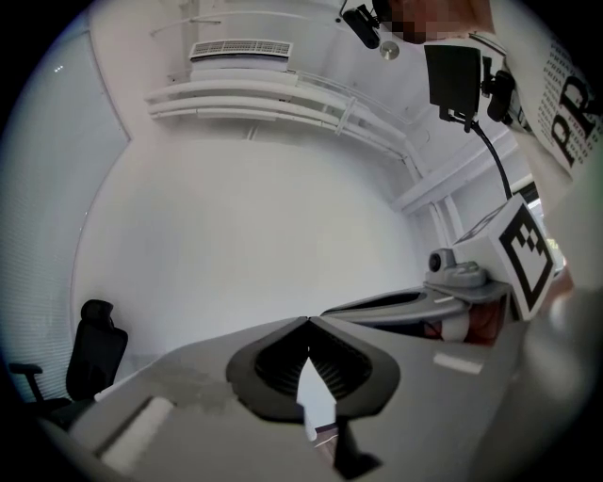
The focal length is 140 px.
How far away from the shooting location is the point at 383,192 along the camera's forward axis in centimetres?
133.9

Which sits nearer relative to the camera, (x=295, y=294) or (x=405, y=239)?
(x=295, y=294)

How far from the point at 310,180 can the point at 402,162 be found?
4.074 ft

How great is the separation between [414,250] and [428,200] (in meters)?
0.510

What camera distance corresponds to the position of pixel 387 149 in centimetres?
125.1

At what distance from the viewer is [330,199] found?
3.635ft

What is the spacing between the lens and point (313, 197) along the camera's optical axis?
3.503 feet

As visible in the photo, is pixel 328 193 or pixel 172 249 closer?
pixel 172 249

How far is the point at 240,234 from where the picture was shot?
33.35 inches

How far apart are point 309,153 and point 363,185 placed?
23.60 inches

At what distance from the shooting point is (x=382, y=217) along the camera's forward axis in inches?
48.00

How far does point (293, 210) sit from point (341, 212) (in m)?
0.390

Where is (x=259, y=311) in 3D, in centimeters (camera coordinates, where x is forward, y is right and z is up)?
(75.4, -25.6, -40.3)

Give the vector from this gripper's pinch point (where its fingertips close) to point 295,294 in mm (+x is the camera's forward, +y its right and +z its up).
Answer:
(721, -60, -266)

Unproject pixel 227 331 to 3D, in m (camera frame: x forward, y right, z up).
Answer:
(0.680, -0.439, -0.521)

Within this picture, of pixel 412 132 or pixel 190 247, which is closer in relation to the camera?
pixel 190 247

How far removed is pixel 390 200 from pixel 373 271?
831 millimetres

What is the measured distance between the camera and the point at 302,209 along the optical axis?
101.3 cm

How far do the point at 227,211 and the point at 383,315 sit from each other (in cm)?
99.6

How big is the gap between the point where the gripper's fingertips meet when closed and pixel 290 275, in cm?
76.7

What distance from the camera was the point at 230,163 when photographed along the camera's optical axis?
973mm

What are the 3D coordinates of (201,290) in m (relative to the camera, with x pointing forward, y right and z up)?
(0.700, -0.599, -0.285)

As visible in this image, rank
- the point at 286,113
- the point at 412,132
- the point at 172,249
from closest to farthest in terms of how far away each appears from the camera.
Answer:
the point at 172,249 < the point at 286,113 < the point at 412,132

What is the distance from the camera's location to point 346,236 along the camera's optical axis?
1.044 meters

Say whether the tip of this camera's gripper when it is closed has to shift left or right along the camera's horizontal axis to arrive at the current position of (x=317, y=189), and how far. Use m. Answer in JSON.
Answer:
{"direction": "right", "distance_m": 0.098}

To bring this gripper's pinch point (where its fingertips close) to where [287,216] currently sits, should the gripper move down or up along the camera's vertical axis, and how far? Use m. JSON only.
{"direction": "up", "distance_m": 0.224}

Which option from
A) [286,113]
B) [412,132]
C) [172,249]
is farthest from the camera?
[412,132]
